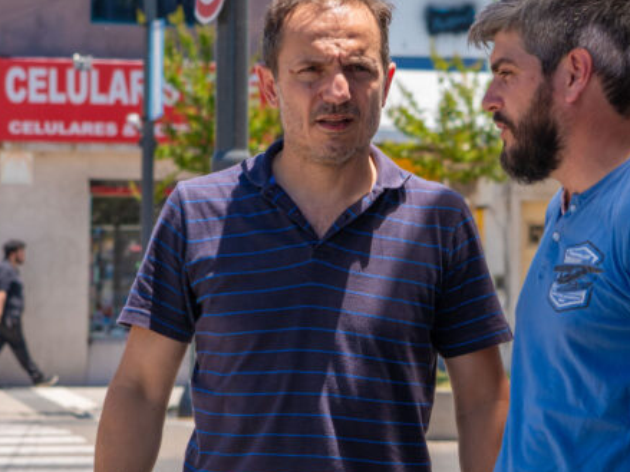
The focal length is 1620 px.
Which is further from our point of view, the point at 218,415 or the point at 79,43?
the point at 79,43

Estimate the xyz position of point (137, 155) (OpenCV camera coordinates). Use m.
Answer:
(-2.63, -1.19, 24.12)

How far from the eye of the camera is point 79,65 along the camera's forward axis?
23.3m

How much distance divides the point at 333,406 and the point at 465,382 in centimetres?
39

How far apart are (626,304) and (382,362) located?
63 centimetres

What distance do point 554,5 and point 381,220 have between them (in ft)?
2.06

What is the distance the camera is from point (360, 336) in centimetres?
312

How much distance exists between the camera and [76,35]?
24.0 m

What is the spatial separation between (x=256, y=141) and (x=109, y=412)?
17317 millimetres

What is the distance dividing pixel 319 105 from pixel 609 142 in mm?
634

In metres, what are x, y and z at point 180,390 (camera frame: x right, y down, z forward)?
(-1.69, 1.94, 20.35)

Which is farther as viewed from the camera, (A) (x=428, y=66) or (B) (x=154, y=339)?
(A) (x=428, y=66)

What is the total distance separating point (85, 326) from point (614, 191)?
21.6 m

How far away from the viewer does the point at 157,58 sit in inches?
820

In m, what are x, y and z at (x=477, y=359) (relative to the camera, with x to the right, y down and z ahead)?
(0.33, 0.25, 3.33)

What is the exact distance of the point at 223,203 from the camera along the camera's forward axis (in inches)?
128

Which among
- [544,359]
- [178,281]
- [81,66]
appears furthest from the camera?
[81,66]

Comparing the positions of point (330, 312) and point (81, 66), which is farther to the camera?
point (81, 66)

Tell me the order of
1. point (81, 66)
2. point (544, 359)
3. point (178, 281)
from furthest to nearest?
point (81, 66), point (178, 281), point (544, 359)

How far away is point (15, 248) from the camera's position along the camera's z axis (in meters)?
21.5

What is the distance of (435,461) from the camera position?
13.4 meters

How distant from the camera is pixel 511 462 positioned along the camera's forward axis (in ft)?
9.30

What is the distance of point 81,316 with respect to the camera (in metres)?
23.9
